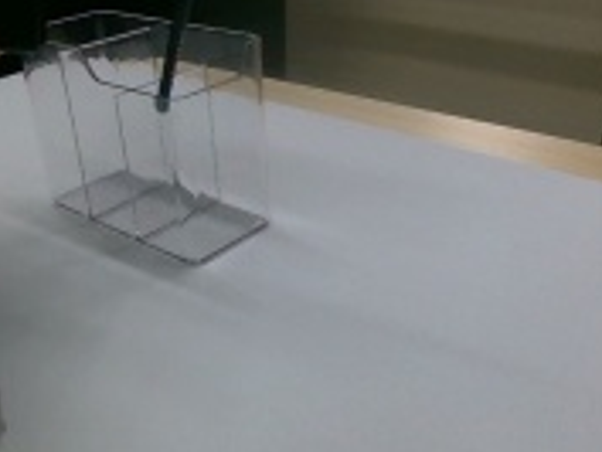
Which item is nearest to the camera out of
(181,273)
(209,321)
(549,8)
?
(209,321)

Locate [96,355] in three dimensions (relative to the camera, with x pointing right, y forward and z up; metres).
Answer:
(-0.085, 0.303, -0.054)

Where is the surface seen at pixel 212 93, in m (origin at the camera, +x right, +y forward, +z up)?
(-0.041, 0.340, 0.061)

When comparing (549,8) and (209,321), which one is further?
(549,8)

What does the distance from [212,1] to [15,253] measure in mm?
1129

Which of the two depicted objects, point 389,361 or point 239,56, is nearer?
point 389,361

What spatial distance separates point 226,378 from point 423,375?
7.6 centimetres

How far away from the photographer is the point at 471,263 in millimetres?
355

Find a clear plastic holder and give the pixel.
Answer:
(154, 141)

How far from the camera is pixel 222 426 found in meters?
0.263

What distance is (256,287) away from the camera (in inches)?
13.56

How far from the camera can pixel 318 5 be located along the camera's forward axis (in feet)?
6.018

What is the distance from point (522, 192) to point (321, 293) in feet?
0.496

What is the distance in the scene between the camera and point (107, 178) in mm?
381

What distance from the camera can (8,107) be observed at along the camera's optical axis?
596mm

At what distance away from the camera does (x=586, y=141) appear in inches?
61.96

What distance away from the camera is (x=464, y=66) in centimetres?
167.0

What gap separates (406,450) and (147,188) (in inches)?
7.21
